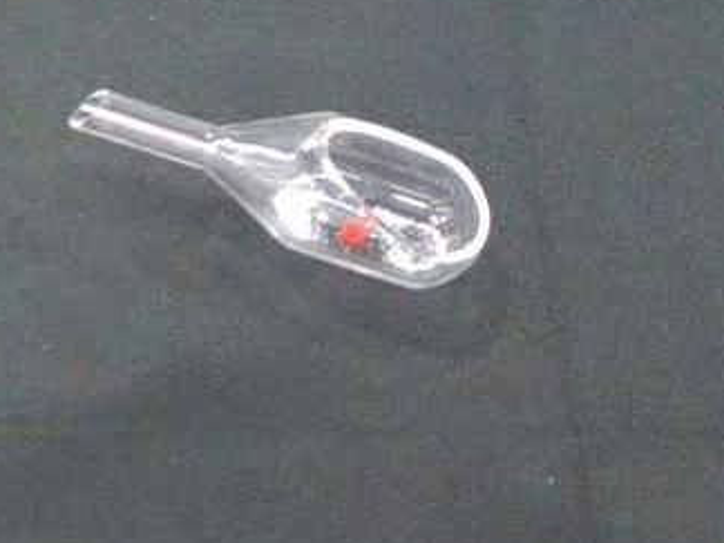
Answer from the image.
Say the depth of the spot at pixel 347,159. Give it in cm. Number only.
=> 35.1
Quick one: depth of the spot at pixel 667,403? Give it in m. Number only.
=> 0.335
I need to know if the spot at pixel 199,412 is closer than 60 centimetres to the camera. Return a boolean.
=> true
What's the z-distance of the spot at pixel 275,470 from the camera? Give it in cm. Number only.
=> 31.0
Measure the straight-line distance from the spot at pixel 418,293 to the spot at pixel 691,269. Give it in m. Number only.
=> 0.075
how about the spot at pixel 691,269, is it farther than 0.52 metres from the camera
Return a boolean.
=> false
